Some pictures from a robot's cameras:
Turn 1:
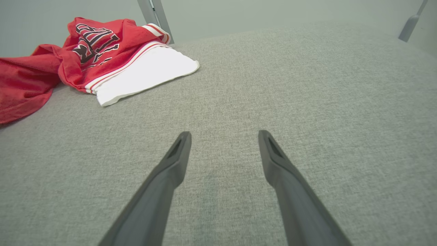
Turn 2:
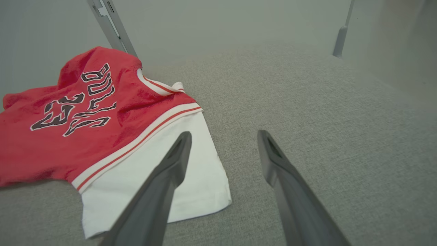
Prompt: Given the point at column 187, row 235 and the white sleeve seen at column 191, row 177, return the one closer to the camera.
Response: The point at column 187, row 235.

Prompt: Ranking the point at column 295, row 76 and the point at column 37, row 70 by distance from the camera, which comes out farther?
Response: The point at column 37, row 70.

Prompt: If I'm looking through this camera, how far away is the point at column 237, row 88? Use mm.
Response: 266 mm.

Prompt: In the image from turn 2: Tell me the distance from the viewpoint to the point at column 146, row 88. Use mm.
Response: 227 mm.

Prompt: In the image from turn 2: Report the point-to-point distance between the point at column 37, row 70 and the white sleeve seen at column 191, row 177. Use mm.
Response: 873 mm.

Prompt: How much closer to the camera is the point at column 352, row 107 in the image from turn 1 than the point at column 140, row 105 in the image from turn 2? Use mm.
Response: 62 mm.

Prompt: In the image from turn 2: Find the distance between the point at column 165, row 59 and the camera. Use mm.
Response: 728 mm.

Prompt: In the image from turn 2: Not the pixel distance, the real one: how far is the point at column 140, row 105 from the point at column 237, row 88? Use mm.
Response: 143 mm.

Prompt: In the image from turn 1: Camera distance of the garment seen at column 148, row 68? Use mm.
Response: 251 mm.

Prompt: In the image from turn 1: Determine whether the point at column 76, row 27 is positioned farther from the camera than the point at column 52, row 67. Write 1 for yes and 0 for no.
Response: 1

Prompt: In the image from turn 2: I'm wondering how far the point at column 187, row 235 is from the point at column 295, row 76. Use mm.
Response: 264 mm.

